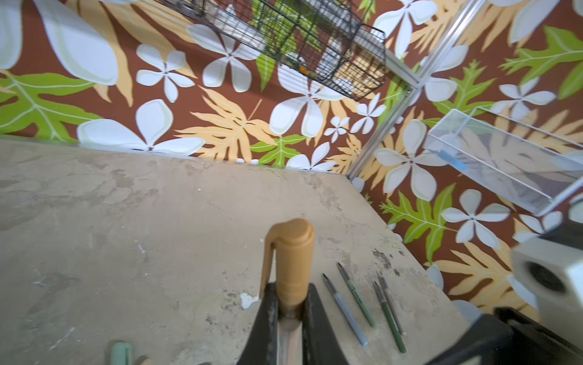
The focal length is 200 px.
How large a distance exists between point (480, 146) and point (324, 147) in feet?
1.433

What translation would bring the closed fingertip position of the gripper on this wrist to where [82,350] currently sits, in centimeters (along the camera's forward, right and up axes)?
(11.0, -20.7, -10.8)

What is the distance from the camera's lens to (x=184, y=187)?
412 mm

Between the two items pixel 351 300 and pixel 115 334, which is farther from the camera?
pixel 351 300

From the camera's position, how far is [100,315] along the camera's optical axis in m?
0.228

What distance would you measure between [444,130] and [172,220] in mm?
703

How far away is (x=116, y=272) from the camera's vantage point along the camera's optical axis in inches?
10.31

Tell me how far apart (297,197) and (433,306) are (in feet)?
1.356

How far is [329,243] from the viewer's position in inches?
19.29

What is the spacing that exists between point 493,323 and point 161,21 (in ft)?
1.817

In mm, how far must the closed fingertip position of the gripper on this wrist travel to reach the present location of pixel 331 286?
338

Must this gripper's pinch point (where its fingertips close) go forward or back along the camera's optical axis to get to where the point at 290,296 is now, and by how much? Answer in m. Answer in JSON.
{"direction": "back", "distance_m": 0.019}

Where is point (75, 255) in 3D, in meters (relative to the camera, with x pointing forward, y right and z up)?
(0.256, -0.270, -0.088)

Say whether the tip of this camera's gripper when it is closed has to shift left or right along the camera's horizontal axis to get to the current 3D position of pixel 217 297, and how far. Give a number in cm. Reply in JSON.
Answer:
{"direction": "left", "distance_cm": 10.4}

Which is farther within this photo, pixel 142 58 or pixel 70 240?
pixel 142 58

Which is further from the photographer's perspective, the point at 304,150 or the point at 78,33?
the point at 304,150

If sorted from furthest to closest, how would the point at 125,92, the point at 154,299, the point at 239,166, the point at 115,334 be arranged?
the point at 239,166 → the point at 125,92 → the point at 154,299 → the point at 115,334

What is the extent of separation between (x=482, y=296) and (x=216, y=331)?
683 mm

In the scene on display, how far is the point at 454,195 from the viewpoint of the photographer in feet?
1.995

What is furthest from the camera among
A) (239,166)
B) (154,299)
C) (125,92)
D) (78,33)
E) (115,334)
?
(239,166)

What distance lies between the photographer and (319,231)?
1.649 ft

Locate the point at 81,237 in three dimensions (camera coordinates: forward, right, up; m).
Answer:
(0.273, -0.279, -0.071)

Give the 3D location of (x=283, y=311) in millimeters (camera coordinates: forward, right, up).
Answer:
(79, -3, -47)

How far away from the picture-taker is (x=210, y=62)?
1.356ft

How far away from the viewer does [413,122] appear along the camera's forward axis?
71.6cm

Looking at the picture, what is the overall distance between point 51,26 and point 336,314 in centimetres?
61.3

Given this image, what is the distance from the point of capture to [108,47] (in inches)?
13.29
